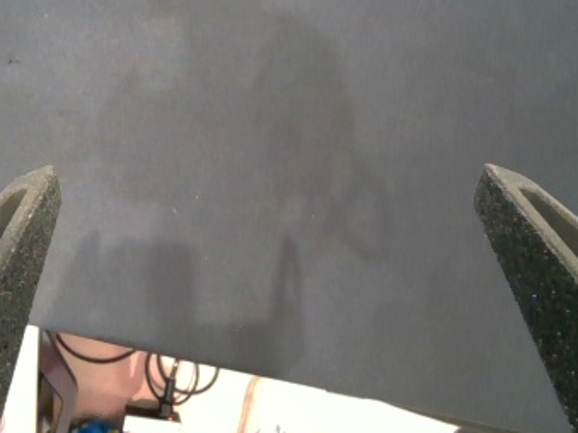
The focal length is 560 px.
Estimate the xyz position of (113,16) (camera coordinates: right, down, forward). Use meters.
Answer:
(-0.089, -0.101, 0.269)

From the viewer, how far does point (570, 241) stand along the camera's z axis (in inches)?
4.19

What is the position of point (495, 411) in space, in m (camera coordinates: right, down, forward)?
(0.114, 0.109, 0.327)

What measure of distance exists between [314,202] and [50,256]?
138 mm

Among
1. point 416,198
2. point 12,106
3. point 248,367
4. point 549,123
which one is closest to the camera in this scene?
point 12,106

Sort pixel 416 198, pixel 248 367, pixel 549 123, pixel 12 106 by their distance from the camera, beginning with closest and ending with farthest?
pixel 12 106
pixel 248 367
pixel 416 198
pixel 549 123

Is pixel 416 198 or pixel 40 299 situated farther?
pixel 416 198

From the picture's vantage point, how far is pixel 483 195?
12.9 cm

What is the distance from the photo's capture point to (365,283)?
0.306 metres

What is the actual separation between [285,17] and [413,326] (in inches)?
7.09

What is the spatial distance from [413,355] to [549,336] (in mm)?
217

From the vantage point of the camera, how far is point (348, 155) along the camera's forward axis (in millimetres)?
303

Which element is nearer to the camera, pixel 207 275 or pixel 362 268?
pixel 207 275

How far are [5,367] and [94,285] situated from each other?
0.183m

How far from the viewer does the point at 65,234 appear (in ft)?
0.860

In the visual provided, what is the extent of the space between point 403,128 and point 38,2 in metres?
0.201

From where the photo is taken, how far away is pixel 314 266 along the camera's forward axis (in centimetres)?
29.8

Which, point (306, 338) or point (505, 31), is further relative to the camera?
point (505, 31)

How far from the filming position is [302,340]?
0.972 ft

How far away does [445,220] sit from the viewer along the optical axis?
0.319 meters

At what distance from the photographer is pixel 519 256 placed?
11.4 cm

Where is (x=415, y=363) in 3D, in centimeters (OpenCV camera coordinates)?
(6.7, 8.0, 31.4)

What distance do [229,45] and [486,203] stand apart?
7.67 inches
